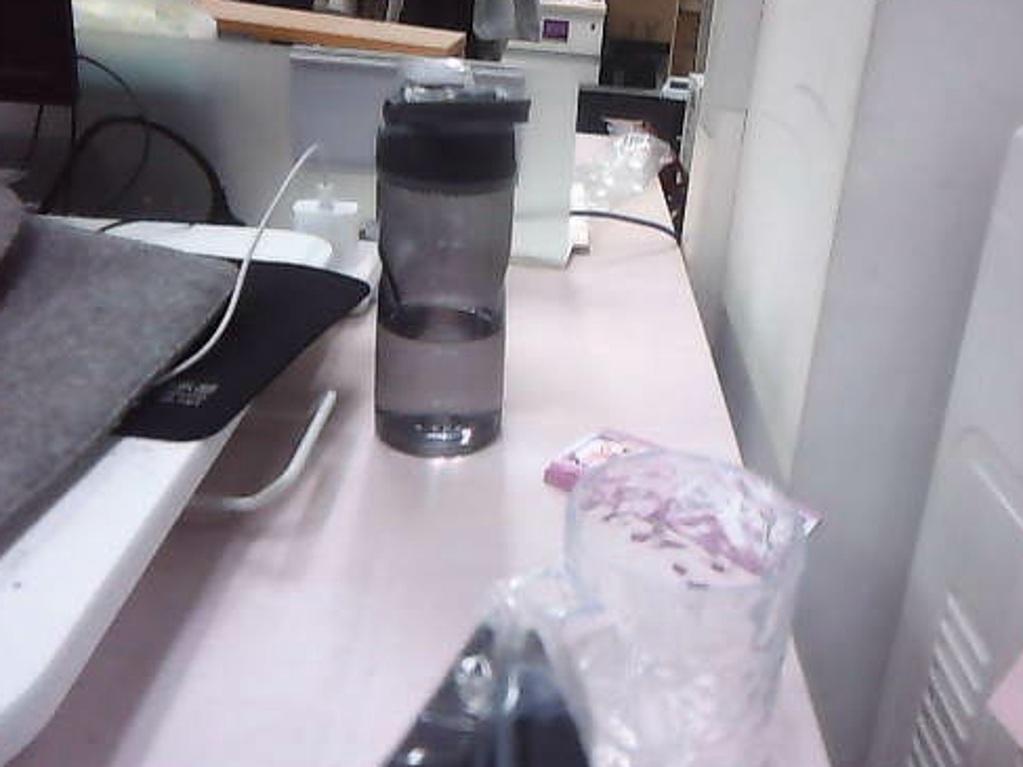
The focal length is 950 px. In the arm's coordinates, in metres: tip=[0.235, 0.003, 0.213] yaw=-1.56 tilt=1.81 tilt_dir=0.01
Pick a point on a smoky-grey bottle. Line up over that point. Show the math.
Smoky-grey bottle: at (444, 274)
Where the gripper would land: below the image
Error right in the image ≈ -0.070 m
Error up in the image ≈ 0.388 m
Image right, in the arm's axes = (cos(yaw), sin(yaw)) = (cos(-1.56), sin(-1.56)) = (0.011, -1.000)
Image up, in the arm's axes = (-sin(yaw), cos(yaw)) = (1.000, 0.011)
Move = error right * image right + error up * image up = -0.070 * (0.011, -1.000) + 0.388 * (1.000, 0.011) = (0.387, 0.074) m
Target = tip + move = (0.235, 0.003) + (0.387, 0.074) = (0.622, 0.077) m
Distance to move = sqrt(0.387^2 + 0.074^2) = 0.394 m
Lined up before the move (within 0.02 m)? 0.394 >= 0.02, so no
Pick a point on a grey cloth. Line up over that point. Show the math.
Grey cloth: at (30, 358)
Where the gripper would land: below the image
Error right in the image ≈ -0.234 m
Error up in the image ≈ 0.304 m
Image right, in the arm's axes = (cos(yaw), sin(yaw)) = (cos(-1.56), sin(-1.56)) = (0.011, -1.000)
Image up, in the arm's axes = (-sin(yaw), cos(yaw)) = (1.000, 0.011)
Move = error right * image right + error up * image up = -0.234 * (0.011, -1.000) + 0.304 * (1.000, 0.011) = (0.301, 0.237) m
Target = tip + move = (0.235, 0.003) + (0.301, 0.237) = (0.536, 0.240) m
Distance to move = sqrt(0.301^2 + 0.237^2) = 0.383 m
Lined up before the move (within 0.02 m)? 0.383 >= 0.02, so no
